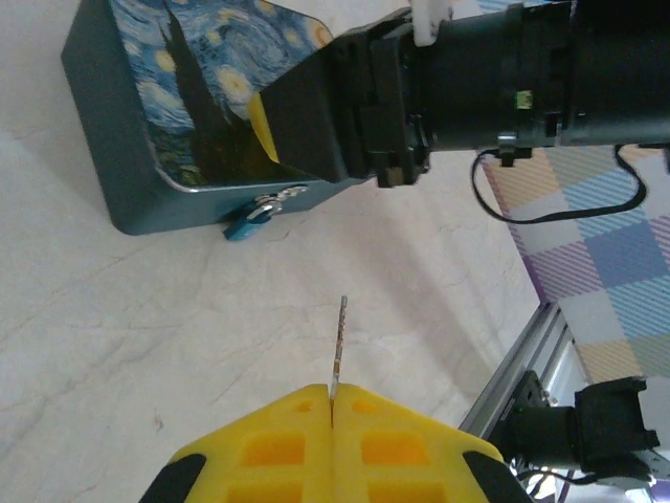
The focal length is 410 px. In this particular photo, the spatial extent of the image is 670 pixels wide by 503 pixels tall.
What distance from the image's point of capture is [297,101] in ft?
0.588

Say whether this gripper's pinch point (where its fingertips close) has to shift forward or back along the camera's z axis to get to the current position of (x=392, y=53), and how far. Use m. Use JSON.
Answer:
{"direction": "forward", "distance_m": 0.056}

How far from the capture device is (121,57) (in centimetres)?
18.8

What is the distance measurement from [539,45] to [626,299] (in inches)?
25.60

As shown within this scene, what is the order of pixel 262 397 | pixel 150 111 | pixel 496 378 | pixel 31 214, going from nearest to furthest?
pixel 150 111 < pixel 31 214 < pixel 262 397 < pixel 496 378

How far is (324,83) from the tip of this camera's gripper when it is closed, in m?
0.131

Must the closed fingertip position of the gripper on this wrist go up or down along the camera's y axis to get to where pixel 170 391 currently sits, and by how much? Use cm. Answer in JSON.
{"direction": "down", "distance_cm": 4.2}

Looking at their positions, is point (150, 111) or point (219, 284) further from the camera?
point (219, 284)

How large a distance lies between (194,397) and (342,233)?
0.191 m

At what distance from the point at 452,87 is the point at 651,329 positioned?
680 millimetres

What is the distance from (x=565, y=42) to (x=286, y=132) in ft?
0.382

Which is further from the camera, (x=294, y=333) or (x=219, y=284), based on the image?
(x=294, y=333)

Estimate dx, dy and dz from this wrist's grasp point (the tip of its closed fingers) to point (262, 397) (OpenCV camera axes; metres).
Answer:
(-0.044, 0.059, 0.174)

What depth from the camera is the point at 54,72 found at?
0.778 ft

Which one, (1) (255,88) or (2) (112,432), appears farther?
(1) (255,88)

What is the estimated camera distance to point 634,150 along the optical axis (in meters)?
0.589

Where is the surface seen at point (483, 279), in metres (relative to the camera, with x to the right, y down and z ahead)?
(0.201, 0.034, 0.535)

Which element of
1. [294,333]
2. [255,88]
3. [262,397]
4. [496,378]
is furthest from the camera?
[496,378]

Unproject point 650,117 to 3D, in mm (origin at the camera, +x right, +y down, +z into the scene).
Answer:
(113, -48, 143)

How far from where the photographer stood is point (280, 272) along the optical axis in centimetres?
30.8

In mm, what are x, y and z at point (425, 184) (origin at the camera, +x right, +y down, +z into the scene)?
(118, -83, 505)

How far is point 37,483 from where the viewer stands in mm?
179

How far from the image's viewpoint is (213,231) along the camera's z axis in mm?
279

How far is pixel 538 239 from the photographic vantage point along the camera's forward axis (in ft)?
2.296

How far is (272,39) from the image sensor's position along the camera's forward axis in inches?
10.24

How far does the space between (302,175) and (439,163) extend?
352mm

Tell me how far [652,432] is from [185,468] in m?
0.432
